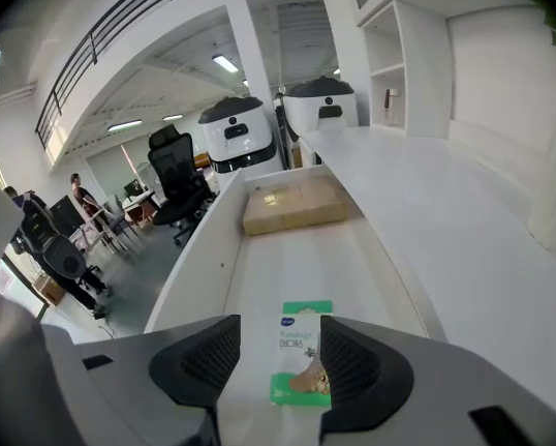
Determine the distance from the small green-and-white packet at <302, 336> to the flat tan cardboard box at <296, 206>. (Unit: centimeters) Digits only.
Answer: 24
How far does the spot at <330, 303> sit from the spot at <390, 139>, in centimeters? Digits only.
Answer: 52
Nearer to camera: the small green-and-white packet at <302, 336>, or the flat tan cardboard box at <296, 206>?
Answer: small green-and-white packet
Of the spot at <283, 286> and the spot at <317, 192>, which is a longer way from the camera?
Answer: spot at <317, 192>
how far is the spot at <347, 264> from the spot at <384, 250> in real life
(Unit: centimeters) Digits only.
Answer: 7
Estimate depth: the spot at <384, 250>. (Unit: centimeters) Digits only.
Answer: 24
